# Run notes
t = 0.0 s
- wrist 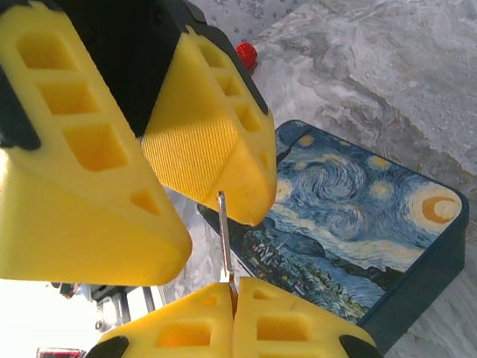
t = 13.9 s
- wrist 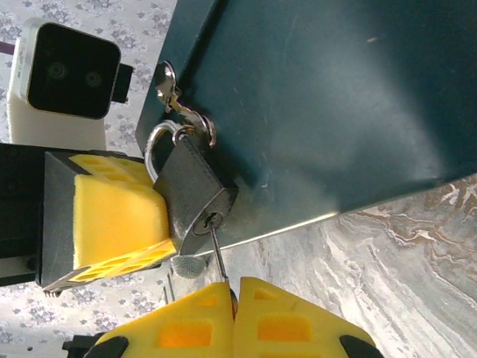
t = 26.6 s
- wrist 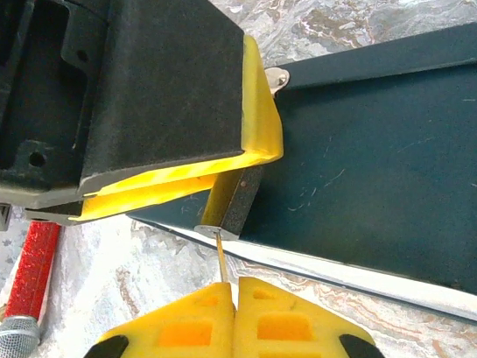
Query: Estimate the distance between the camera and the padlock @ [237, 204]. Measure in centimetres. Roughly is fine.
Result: 11 centimeters
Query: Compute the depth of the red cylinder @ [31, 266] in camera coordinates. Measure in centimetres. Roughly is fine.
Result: 45 centimeters
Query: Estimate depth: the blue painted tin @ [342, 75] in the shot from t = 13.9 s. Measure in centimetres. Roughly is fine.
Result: 7 centimeters
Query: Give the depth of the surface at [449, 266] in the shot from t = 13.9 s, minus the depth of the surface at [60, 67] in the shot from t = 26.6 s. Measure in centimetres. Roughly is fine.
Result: 8 centimeters
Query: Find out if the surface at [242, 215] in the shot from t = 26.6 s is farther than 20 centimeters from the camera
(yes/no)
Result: no
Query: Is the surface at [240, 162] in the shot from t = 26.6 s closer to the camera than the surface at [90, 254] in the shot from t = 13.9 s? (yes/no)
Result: yes
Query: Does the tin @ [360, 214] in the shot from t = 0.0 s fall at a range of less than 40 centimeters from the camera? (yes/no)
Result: yes
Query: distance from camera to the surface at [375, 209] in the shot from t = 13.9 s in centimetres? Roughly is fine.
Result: 21 centimeters
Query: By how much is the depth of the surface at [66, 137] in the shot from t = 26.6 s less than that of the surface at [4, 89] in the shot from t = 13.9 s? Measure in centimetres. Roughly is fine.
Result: 54 centimeters
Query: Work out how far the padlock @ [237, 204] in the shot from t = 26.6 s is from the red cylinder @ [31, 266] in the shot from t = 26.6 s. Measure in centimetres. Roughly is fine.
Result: 45 centimeters
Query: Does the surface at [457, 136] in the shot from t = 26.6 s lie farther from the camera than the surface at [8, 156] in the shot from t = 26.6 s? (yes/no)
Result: yes
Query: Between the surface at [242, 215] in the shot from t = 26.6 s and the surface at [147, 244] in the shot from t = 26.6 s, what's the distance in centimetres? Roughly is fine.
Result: 28 centimeters
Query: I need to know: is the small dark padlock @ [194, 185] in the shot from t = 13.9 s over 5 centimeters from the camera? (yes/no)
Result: yes
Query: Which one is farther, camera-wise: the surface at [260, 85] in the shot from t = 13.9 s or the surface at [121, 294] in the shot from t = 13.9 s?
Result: the surface at [121, 294] in the shot from t = 13.9 s
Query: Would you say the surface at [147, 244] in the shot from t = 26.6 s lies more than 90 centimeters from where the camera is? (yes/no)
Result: no
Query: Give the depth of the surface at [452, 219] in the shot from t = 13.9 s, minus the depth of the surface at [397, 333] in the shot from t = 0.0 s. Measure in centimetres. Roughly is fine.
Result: -7 centimeters
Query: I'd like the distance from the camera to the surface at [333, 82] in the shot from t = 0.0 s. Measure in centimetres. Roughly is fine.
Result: 46 centimeters
